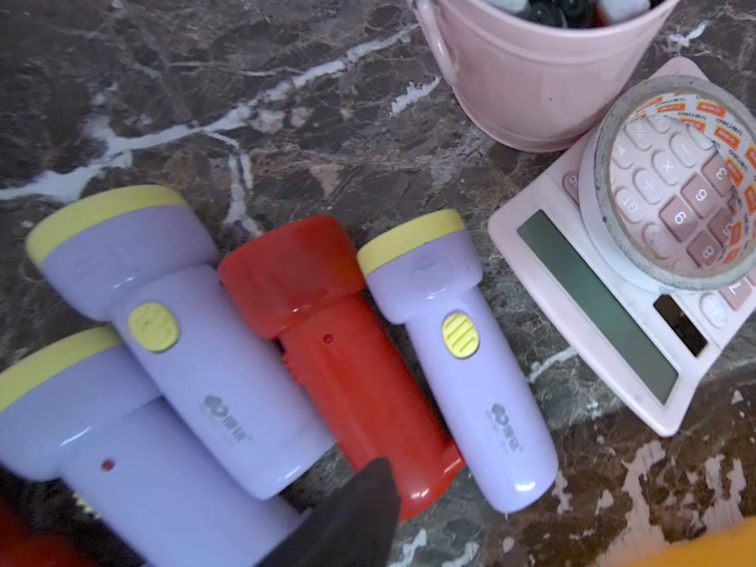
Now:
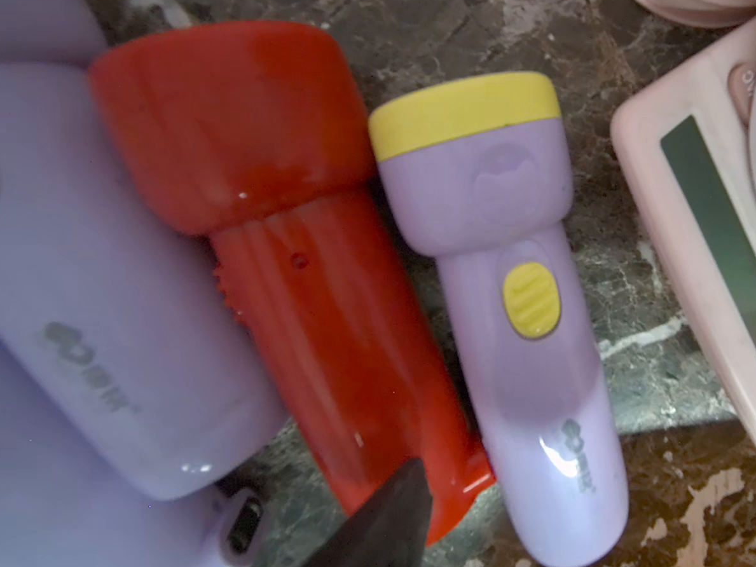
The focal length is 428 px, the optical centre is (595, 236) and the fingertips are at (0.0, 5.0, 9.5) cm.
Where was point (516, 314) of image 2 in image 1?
[452, 345]
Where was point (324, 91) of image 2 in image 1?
[332, 247]
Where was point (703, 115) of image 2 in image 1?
[548, 207]
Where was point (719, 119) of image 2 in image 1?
[560, 207]
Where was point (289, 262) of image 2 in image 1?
[322, 340]
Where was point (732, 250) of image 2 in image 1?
[584, 282]
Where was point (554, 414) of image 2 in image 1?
[484, 402]
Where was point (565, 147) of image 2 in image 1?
[469, 245]
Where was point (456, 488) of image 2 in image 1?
[437, 468]
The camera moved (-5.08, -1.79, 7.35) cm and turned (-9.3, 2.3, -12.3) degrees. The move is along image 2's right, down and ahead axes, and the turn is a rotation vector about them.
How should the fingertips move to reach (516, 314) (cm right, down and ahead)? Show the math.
In image 1: (452, 345)
Lens distortion: small
With the camera's turn undone = (452, 345) rotated by (9.3, -2.3, 12.3) degrees = (424, 241)
Shift in x = 424 - 516 = -92 px
Pixels from centre = 424 - 595 = -171 px
Depth = (focal length * move right - pixels from centre * move ahead) / shift = (428 * (-5.08) - (-171) * 7.35) / (-92) = (-2174.24 - (-1256.85)) / (-92) = -917.39 / (-92) = 10.0 cm
Right of the camera = (x - centre x) * depth / focal length = (516 - 595) * 10.0 / 428 = -1.8 cm
Down from the camera = (y - centre y) * depth / focal length = (314 - 236) * 10.0 / 428 = 1.8 cm
Offset = (right, down, depth) - fingertips = (-1.8, 1.8, 10.0) - (0.0, 5.0, 9.5) = (-1.8, -3.2, 0.5) cm
Between the fingers? no
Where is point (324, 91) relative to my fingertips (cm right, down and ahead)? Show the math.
In image 1: (332, 247)
Lens distortion: small, but non-square pixels can throw off triangulation
Depth by eye ~ 9.1 cm
Right of the camera ~ -5.7 cm
Down from the camera ~ -2.9 cm
Offset = (right, down, depth) - fingertips = (-5.7, -2.9, 9.1) - (0.0, 5.0, 9.5) = (-5.7, -7.9, -0.4) cm
Between the fingers? no
